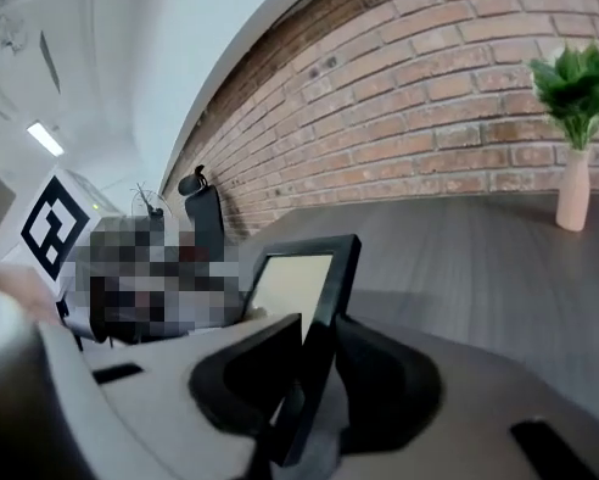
pixel (330, 194) distance from lens: 672 mm
pixel (392, 179) depth: 483 mm
pixel (469, 91) z distance from camera: 233 mm
depth of pixel (409, 229): 342 mm
